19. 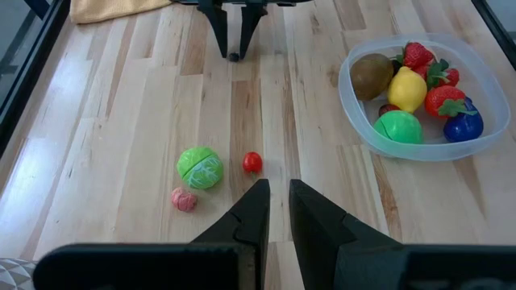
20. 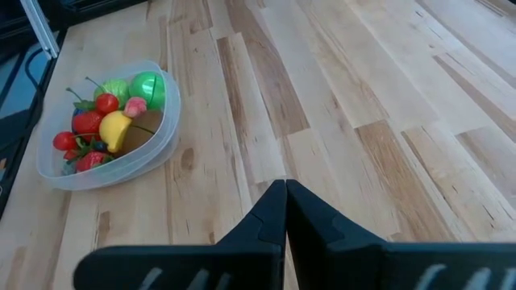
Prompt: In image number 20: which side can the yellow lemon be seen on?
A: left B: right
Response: A

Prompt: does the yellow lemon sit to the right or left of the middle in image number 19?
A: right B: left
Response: A

